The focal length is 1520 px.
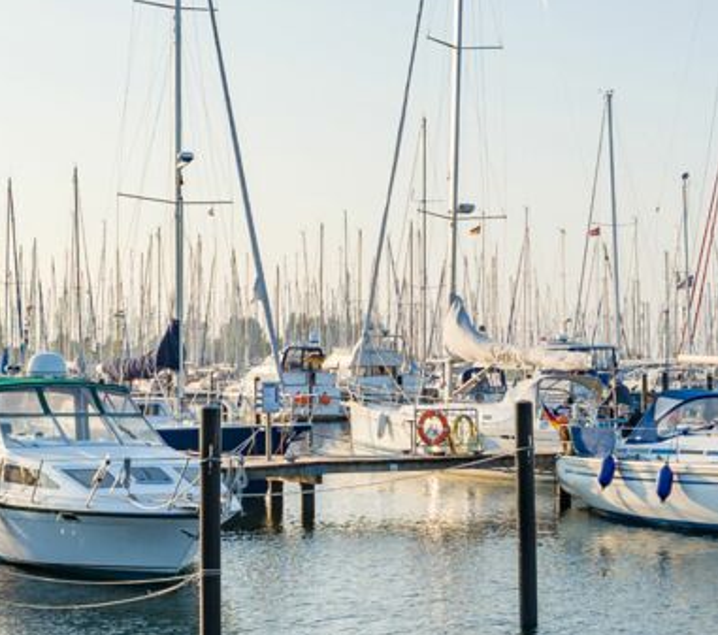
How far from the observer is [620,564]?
30097 mm

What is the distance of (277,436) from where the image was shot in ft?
139

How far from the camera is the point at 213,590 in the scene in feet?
65.8

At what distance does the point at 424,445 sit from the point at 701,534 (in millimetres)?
10676

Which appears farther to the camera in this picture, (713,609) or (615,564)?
(615,564)

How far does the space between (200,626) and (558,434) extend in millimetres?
22836

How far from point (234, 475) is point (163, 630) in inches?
274

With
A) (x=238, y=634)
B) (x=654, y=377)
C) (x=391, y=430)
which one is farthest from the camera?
(x=654, y=377)

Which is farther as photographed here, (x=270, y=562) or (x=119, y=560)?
(x=270, y=562)

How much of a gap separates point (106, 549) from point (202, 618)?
5.41 meters

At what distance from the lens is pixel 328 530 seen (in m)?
36.0

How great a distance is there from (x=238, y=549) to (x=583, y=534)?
7731mm

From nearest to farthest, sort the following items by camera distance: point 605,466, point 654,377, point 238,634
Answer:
point 238,634 < point 605,466 < point 654,377

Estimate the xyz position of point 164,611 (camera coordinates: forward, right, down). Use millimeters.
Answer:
(24164, -3074, 4639)

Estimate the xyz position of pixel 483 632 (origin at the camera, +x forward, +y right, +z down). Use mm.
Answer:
(23519, 1869, 4760)

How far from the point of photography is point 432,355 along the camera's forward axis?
74083 mm

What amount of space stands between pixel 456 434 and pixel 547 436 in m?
2.75

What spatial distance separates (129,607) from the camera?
2444 cm

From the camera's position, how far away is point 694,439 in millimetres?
34196

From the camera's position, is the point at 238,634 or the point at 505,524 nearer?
the point at 238,634

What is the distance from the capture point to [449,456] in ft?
119

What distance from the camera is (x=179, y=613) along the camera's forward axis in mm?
24086

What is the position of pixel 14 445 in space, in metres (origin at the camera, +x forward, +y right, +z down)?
(27.36, -6.24, 2.33)
